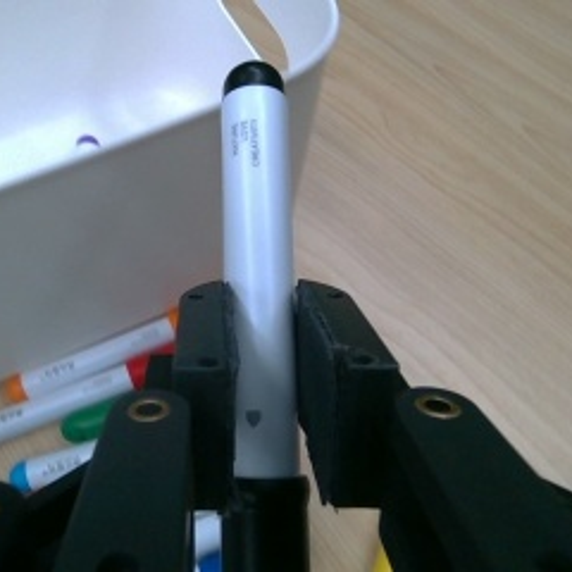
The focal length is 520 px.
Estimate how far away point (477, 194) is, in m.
0.32
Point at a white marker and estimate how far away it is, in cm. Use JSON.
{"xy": [253, 108], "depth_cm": 11.8}
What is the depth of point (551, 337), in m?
0.28
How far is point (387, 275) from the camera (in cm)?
29.4
